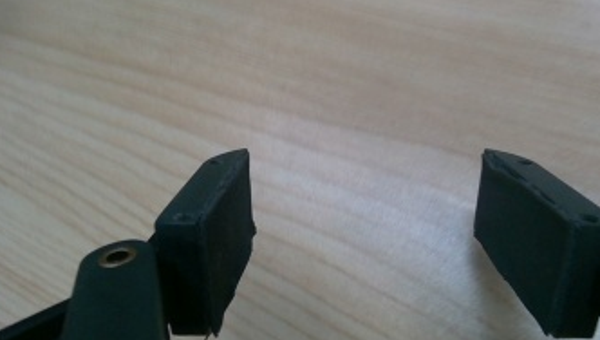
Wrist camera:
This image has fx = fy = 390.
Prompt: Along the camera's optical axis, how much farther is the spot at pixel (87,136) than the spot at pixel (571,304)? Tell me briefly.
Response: Just about 0.123 m.

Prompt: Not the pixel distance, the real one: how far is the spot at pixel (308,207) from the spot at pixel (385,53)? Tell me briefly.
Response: Roughly 0.069 m in a straight line.

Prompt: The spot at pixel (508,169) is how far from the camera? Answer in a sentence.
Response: The spot at pixel (508,169) sits about 0.081 m away.

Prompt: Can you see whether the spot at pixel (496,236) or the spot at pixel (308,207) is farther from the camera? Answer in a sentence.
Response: That's the spot at pixel (308,207).

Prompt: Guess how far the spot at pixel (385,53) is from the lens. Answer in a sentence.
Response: It's 0.153 m away.

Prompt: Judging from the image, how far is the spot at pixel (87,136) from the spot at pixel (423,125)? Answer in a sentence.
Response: It comes to 0.152 m.

